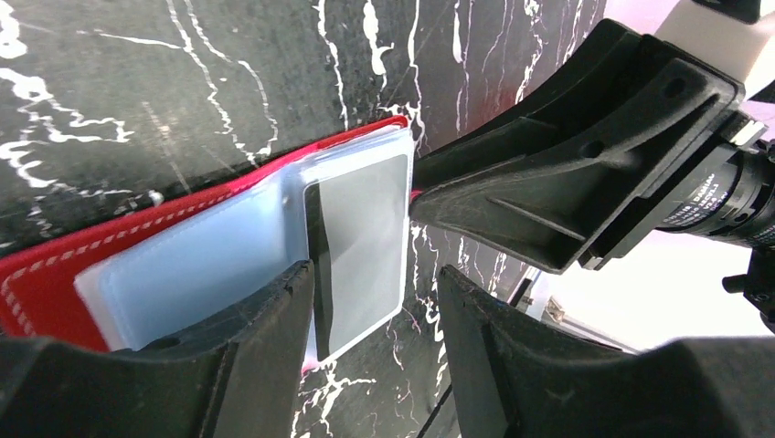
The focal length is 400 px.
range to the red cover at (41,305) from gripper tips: 4 inches
